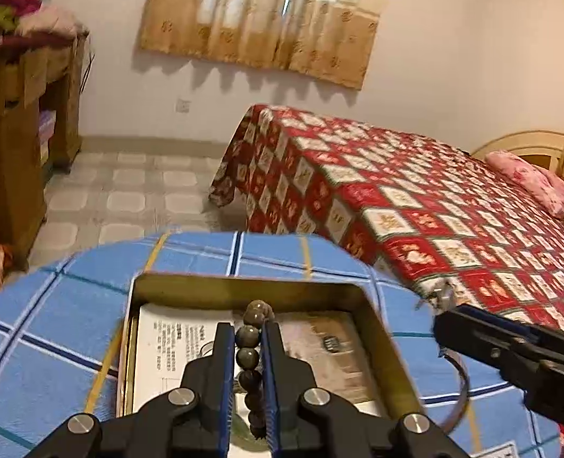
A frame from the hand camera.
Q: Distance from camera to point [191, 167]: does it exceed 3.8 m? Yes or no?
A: no
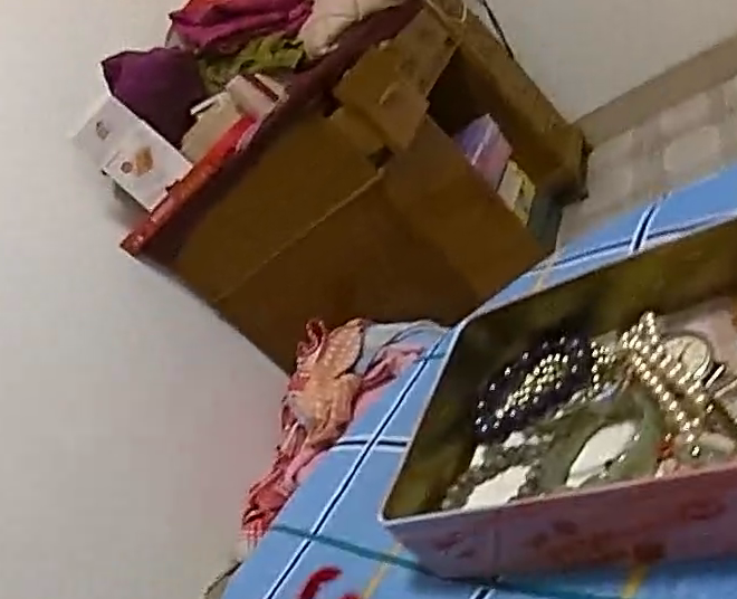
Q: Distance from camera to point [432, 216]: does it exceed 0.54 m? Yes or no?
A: yes
